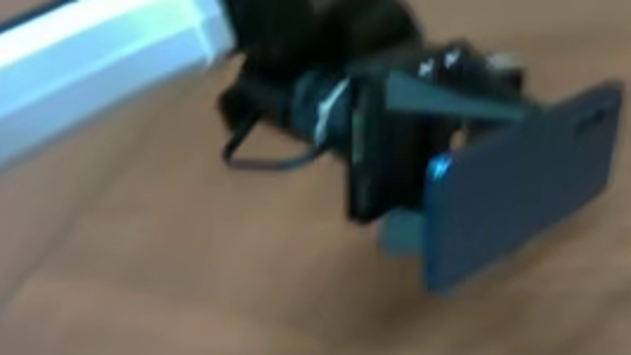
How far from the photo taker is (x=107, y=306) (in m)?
0.878

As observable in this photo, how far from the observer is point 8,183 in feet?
3.377

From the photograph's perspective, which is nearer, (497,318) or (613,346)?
(613,346)

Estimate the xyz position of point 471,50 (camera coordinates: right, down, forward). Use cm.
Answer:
(8.6, -6.9, 41.3)

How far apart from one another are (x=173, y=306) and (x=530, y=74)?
1.411ft

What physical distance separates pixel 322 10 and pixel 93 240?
0.630 meters

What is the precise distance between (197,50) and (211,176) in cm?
54.2

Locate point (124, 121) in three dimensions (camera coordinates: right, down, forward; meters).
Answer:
(-0.258, -0.077, 1.137)

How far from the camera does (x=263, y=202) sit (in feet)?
2.814

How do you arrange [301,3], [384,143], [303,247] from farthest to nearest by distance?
[303,247], [301,3], [384,143]

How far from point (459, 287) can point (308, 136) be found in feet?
0.685

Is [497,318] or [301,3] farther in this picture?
[497,318]

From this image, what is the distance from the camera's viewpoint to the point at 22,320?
961 mm

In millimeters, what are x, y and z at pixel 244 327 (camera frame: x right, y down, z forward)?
(-61, 138, 724)

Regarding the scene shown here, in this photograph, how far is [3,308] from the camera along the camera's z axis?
100.7 cm

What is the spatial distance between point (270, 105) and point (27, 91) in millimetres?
145

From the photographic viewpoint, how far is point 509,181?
14.50 inches

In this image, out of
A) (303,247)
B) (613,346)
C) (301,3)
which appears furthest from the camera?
(303,247)

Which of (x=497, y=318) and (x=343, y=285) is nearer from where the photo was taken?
(x=497, y=318)

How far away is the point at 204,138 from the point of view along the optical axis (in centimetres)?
105.1

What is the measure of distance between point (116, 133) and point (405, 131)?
0.768 meters

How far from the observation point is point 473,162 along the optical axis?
345 millimetres

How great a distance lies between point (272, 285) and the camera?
743 mm
